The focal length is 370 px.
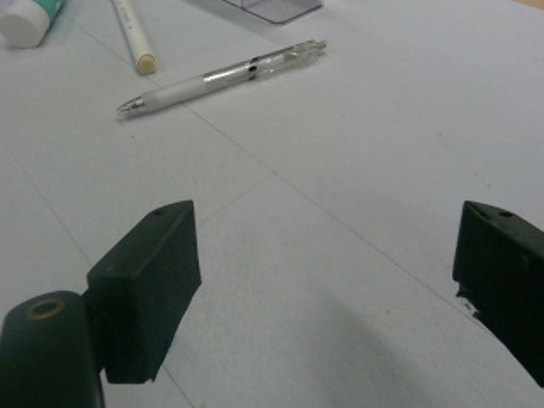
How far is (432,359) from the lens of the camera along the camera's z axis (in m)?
0.129

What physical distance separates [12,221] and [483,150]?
240 mm

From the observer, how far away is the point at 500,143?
199 mm

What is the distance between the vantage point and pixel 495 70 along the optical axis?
0.245 metres

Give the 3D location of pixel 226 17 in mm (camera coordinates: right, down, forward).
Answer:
(-37, -154, 306)

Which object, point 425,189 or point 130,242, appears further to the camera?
point 425,189

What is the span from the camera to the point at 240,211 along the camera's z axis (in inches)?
6.90

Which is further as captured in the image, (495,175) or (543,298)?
(495,175)

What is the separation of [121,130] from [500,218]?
199 mm

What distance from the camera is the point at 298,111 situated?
222 mm

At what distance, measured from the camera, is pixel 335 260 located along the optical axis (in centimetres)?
15.6

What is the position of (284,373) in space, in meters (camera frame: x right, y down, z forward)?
(0.005, 0.059, 0.129)

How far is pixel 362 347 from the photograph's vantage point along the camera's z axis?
133mm

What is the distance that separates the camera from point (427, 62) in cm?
25.4

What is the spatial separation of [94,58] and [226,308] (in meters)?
0.221

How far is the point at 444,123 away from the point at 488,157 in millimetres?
33

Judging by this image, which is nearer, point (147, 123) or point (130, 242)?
point (130, 242)
